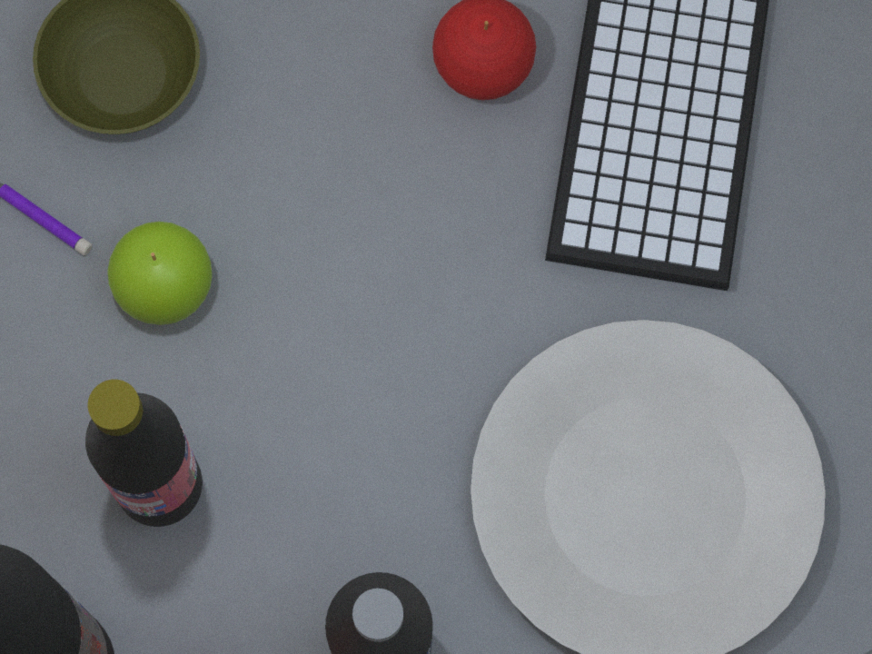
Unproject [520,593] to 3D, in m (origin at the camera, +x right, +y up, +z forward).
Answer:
(0.056, -0.178, 1.409)

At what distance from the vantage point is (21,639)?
115.9 cm

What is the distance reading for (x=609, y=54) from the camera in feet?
4.980

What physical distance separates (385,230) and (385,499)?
7.63 inches

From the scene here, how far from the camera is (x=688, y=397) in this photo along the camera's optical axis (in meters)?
1.461

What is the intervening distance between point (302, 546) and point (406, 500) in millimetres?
78

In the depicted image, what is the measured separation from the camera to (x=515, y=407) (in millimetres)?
1445

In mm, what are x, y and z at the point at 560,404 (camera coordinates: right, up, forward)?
(86, -54, 1455)

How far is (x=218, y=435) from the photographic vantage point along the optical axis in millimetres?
1455

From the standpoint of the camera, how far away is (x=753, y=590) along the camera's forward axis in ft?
4.650

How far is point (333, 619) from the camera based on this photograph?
4.232 feet

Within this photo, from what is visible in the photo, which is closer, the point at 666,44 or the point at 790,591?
the point at 790,591

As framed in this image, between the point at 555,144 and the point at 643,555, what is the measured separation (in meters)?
0.303

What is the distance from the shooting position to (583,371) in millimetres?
1458

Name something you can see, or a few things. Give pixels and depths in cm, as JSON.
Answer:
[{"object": "bowl", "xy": [115, 62], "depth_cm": 152.5}, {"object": "plate", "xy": [648, 491], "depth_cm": 144.5}]

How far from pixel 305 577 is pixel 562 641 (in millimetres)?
179

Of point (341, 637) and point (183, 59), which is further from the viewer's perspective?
point (183, 59)
